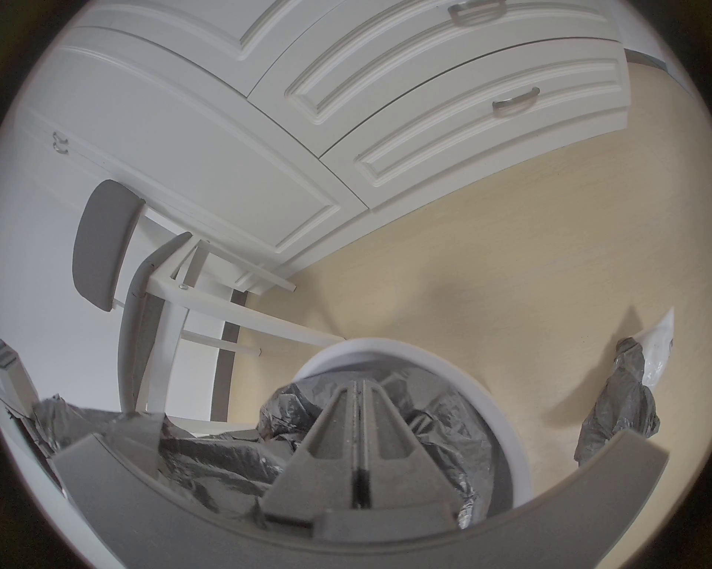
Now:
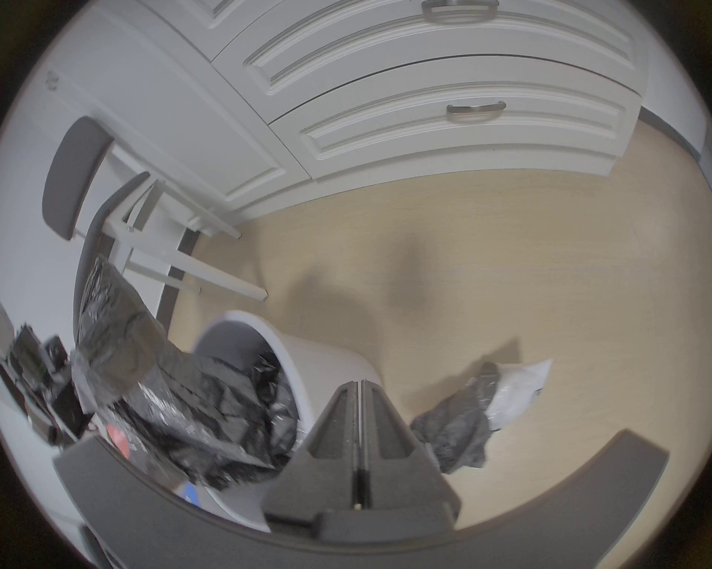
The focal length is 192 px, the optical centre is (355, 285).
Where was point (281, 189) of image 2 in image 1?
[336, 228]
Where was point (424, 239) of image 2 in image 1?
[513, 238]
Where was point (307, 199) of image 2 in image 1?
[364, 234]
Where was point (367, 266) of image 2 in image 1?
[464, 282]
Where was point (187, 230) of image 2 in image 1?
[235, 292]
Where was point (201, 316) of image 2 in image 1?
[266, 378]
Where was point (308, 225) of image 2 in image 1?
[375, 258]
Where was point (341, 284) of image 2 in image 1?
[439, 309]
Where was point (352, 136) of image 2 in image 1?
[409, 153]
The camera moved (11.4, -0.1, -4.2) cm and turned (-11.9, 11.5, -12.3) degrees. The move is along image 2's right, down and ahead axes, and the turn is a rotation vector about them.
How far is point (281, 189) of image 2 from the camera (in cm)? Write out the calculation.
Match in image 1: (336, 228)
Lens distortion: too large to triangulate
Depth ≈ 52.4 cm
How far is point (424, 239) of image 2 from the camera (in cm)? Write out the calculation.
Match in image 1: (513, 238)
Lens distortion: too large to triangulate
Depth ≈ 37.1 cm
